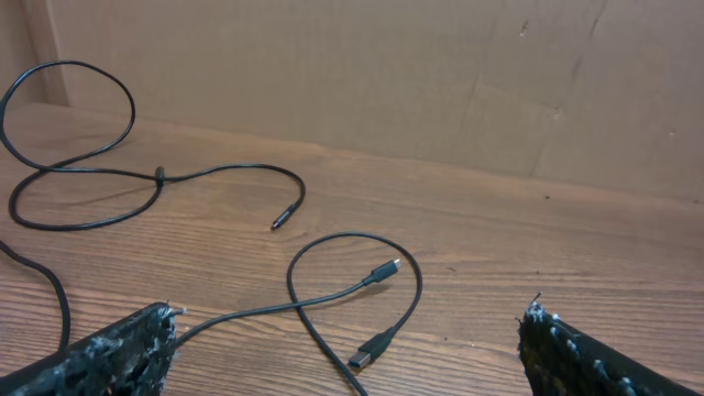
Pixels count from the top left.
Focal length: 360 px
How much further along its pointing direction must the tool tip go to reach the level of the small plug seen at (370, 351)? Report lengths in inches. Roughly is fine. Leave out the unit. 5
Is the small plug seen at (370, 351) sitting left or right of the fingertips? right
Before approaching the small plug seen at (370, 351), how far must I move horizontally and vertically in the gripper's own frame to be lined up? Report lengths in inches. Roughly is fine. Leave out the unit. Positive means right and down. (1, 6)
